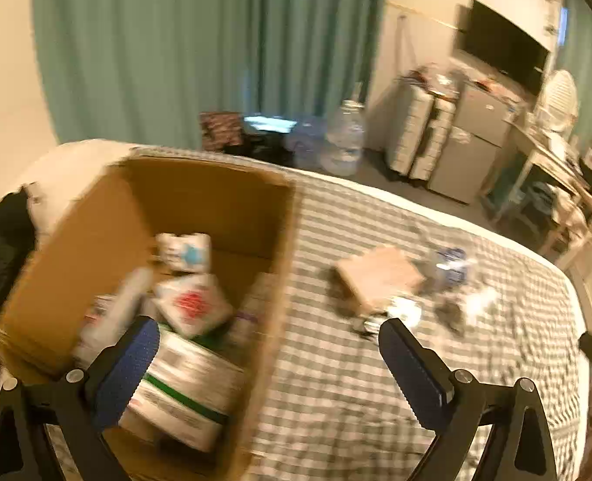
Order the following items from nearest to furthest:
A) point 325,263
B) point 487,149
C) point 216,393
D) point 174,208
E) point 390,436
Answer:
point 216,393 < point 390,436 < point 174,208 < point 325,263 < point 487,149

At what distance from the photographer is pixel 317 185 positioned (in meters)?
0.45

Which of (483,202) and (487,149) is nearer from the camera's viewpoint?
(487,149)

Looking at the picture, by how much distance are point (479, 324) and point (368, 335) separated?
202mm

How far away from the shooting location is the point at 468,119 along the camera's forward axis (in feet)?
4.04

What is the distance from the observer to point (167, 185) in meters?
0.28

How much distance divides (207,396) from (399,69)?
6.529 feet

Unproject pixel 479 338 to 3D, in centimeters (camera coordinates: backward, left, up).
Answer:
(-32.1, -28.7, -14.6)

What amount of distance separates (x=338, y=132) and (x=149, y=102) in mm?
995

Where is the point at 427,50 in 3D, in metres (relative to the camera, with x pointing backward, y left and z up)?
(-1.302, -0.925, 1.257)

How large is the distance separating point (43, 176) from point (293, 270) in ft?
2.00

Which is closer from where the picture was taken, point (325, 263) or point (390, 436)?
point (390, 436)

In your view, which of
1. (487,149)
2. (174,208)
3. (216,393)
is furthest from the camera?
(487,149)

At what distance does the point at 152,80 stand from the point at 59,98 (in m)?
0.43

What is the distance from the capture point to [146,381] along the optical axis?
165 mm

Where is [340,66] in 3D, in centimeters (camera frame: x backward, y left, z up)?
(-160.4, -34.9, 123.3)

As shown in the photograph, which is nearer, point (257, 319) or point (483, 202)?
point (257, 319)

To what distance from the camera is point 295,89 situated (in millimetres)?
1802

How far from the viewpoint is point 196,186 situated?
0.28 metres

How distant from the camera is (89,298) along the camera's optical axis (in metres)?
0.24

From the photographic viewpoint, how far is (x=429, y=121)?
4.354 feet

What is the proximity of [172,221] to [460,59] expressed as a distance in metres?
2.00

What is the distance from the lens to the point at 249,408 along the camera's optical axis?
0.13m
